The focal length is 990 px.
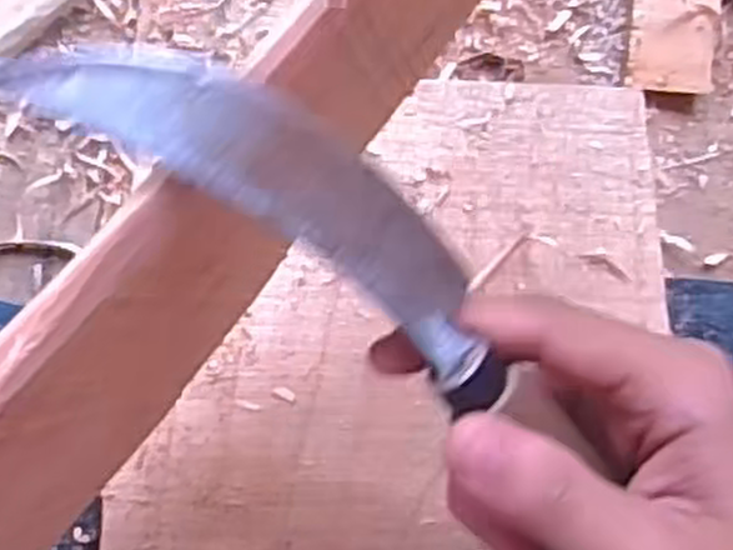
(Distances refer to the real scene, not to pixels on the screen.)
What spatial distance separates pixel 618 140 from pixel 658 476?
0.637 ft

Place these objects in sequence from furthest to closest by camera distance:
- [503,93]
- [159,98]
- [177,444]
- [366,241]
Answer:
[503,93] > [177,444] > [366,241] > [159,98]

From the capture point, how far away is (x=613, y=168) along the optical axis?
0.389m

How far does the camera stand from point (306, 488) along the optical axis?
346 mm

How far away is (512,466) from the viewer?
0.217 metres

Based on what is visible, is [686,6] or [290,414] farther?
[686,6]

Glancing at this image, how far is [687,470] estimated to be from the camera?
0.745 feet

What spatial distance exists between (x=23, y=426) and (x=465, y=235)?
200 millimetres

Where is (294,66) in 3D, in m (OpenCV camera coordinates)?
(-0.015, -0.042, 0.200)

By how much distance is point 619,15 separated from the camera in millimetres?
542

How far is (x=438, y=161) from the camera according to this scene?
0.380 m

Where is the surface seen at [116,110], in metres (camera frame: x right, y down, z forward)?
(-0.046, -0.030, 0.183)

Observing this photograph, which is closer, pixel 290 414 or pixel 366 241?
pixel 366 241

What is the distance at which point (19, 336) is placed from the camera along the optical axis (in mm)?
191

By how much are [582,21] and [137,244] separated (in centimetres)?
40.5

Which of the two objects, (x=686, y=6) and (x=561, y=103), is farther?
(x=686, y=6)

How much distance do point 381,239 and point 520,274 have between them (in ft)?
0.553

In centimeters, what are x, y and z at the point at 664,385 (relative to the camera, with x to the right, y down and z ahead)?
(6.9, 2.5, 22.8)

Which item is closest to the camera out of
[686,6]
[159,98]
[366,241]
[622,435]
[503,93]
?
[159,98]

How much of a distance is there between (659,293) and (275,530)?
0.166 meters

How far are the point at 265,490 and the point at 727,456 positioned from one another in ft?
0.556

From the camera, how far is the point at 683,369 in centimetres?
22.9

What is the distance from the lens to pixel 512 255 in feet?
1.220
